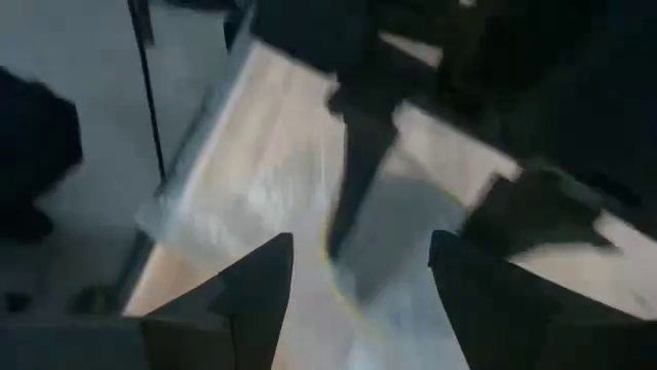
Relative to the camera, the surface at <436, 272> sits at a depth of 10 cm.
The depth at the surface at <94, 147> is 101 cm.
From the lens, the surface at <474, 51> is about 11 cm away.
Taking depth into account, the surface at <174, 62> and the surface at <474, 51> are 130 cm apart.
Looking at the surface at <396, 78> and the surface at <491, 209>, the one further back is the surface at <491, 209>.
The distance between the lens and the surface at <174, 62> is 119 cm.
In camera coordinates, the surface at <394, 69> has a depth of 11 cm.
